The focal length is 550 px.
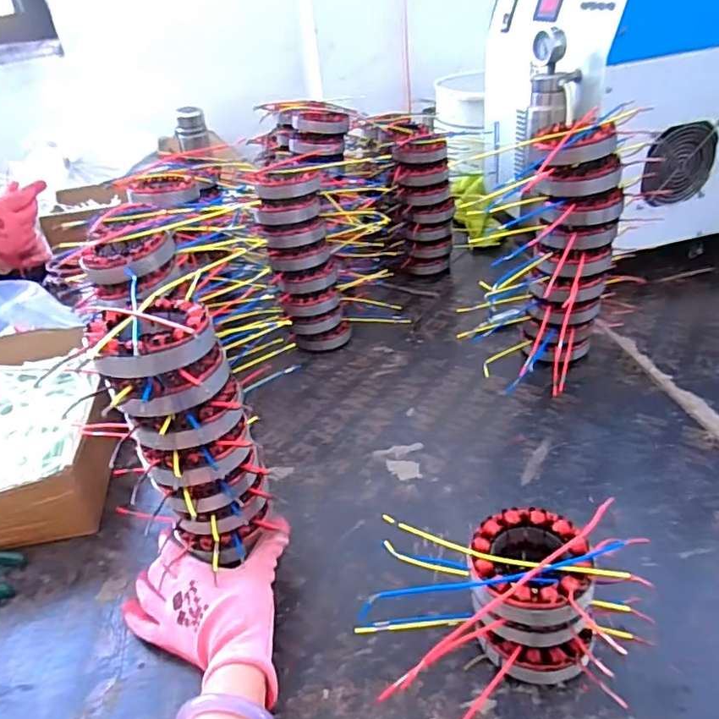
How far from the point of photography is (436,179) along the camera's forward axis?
88.7 centimetres

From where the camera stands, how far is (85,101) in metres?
1.767

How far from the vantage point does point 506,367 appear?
0.742 meters

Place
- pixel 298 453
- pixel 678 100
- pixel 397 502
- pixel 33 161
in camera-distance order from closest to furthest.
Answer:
pixel 397 502, pixel 298 453, pixel 678 100, pixel 33 161

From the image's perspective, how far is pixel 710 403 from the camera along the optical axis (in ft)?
2.078

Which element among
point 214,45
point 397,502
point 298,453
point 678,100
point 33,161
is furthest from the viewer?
point 214,45

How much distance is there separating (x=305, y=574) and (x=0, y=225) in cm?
62.6

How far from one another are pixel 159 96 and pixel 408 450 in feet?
5.447

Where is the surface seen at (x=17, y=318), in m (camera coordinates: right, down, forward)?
(-0.471, -0.056, 0.755)

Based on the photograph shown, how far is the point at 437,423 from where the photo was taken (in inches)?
26.30

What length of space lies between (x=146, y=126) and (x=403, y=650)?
1870mm

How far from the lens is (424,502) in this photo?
22.21 inches

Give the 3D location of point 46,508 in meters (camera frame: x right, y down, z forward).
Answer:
(-0.303, 0.145, 0.526)

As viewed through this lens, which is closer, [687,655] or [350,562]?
[687,655]

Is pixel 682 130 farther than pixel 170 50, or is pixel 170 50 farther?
pixel 170 50

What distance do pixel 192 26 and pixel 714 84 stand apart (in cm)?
151.1

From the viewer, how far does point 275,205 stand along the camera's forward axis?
0.715 metres

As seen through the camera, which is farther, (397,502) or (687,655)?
(397,502)

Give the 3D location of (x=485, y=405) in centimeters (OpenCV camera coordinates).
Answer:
(15.5, 5.7, 68.2)

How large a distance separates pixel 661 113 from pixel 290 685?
814 millimetres

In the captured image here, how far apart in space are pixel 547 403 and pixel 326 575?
1.118 ft

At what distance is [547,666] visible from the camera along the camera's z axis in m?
0.395

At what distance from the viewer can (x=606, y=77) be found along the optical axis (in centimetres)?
73.3
